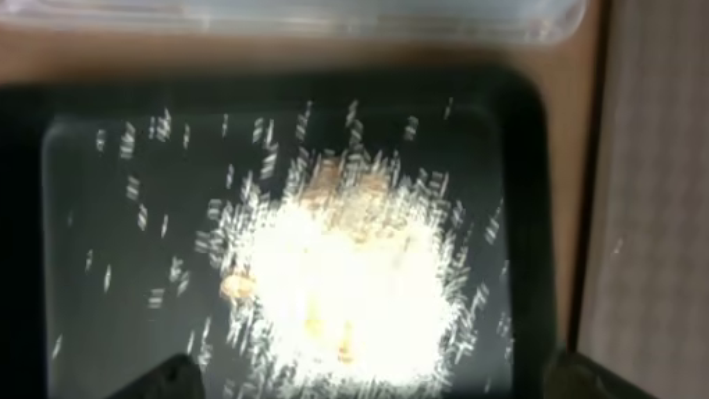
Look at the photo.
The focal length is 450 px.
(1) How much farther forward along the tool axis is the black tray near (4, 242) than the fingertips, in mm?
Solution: That'd be 119 millimeters.
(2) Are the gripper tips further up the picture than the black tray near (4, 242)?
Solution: No.
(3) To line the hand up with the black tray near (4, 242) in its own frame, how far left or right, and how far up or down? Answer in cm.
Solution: It's 17.8 centimeters left and 3.6 centimeters down.
